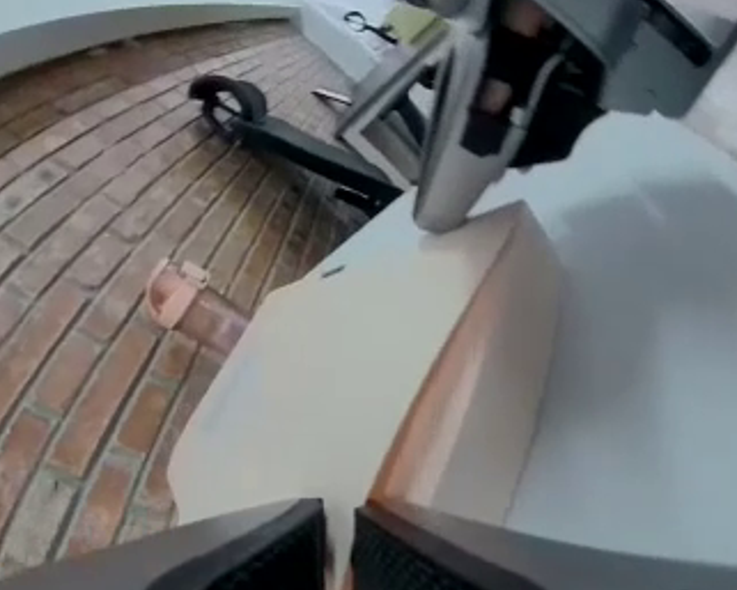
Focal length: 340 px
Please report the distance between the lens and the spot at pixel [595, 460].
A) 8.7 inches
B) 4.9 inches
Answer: B
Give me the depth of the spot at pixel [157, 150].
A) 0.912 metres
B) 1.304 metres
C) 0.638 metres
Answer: C
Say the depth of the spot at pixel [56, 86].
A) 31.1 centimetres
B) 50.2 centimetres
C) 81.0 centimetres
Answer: B
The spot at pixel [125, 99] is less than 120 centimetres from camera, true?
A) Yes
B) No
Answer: A
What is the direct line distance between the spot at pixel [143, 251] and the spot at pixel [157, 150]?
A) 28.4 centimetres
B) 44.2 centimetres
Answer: A
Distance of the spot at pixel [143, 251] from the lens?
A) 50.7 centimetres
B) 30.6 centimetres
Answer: A
